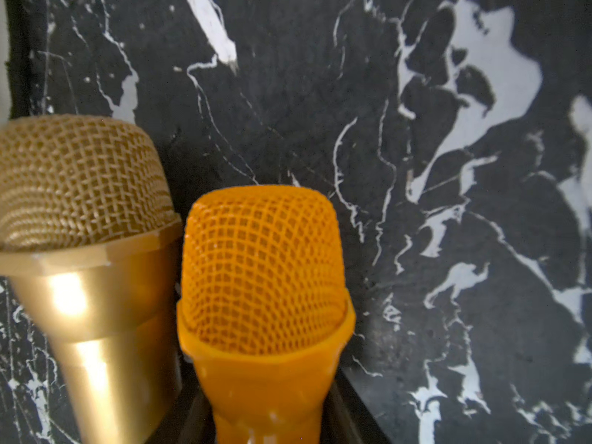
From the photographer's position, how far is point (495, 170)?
8.9 centimetres

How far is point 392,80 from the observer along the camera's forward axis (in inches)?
3.37

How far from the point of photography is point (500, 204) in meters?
0.091

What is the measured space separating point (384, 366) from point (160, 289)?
8.9 cm

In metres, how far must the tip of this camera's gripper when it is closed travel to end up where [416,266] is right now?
0.065

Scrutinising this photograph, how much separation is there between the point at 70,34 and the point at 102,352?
11.0 cm

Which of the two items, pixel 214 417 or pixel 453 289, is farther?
pixel 453 289

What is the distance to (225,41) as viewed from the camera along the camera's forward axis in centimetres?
8.6

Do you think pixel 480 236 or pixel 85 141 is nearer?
pixel 85 141

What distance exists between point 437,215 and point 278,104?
0.066 meters

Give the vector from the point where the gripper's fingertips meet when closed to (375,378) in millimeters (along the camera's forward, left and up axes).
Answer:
(9, -42, -7)

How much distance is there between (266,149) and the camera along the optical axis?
9.1cm

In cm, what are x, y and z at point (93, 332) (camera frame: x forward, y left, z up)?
(6.0, 5.4, -2.8)

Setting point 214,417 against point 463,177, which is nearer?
point 214,417

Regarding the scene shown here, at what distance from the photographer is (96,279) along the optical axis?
0.055 metres

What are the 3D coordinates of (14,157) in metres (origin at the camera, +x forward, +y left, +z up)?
(0.051, 0.066, 0.014)

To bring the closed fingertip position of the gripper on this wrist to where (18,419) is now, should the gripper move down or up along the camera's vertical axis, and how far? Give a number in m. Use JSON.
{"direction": "down", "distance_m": 0.051}

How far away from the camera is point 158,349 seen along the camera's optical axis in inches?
2.94

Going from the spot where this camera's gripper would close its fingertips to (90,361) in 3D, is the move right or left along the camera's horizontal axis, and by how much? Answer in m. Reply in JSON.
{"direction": "left", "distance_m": 0.047}

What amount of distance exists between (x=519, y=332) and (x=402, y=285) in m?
0.042

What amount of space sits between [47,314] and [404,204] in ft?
0.361

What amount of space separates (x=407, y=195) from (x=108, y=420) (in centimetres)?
11.8

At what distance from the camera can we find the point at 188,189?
0.094 metres

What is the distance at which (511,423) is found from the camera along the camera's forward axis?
0.103 meters

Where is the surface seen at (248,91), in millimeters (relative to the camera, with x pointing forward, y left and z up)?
(88, 17, 43)
